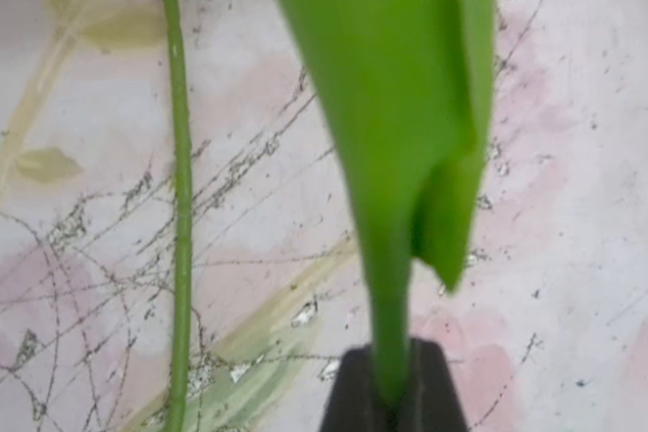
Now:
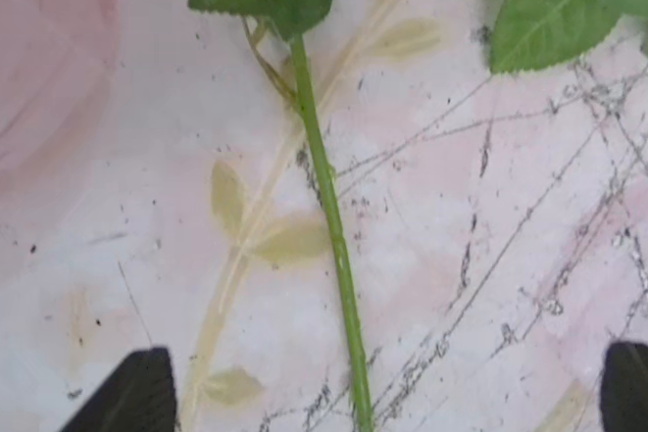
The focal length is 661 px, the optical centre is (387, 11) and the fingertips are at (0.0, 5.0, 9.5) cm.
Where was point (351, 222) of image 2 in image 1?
[191, 15]
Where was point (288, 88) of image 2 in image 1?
out of view
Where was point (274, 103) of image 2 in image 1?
out of view
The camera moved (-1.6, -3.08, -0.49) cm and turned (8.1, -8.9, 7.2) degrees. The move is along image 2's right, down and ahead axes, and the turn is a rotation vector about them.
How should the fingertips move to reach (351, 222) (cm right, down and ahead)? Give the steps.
Match in image 1: (191, 15)
Lens distortion: small, but non-square pixels can throw off triangulation
Depth by eye ~ 23.6 cm
Right of the camera ~ -1.3 cm
Down from the camera ~ 7.1 cm
Offset = (right, down, depth) - fingertips = (-1.3, 7.1, 23.6) - (0.0, 5.0, 9.5) = (-1.3, 2.1, 14.1) cm
Between the fingers? no
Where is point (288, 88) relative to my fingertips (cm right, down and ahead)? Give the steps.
Match in image 1: out of view, so can't triangulate
Depth by eye ~ 23.6 cm
Right of the camera ~ -3.5 cm
Down from the camera ~ 2.6 cm
Offset = (right, down, depth) - fingertips = (-3.5, 2.6, 23.6) - (0.0, 5.0, 9.5) = (-3.5, -2.4, 14.1) cm
Between the fingers? no
